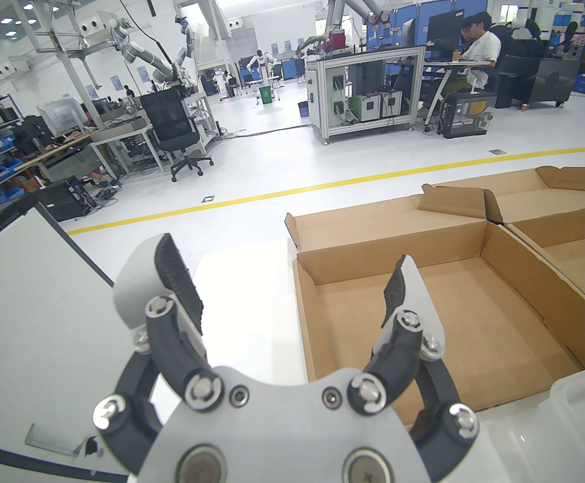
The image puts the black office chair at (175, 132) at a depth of 282 cm.
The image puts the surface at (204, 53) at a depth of 485 cm.
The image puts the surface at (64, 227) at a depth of 253 cm.
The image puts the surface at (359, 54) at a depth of 242 cm.
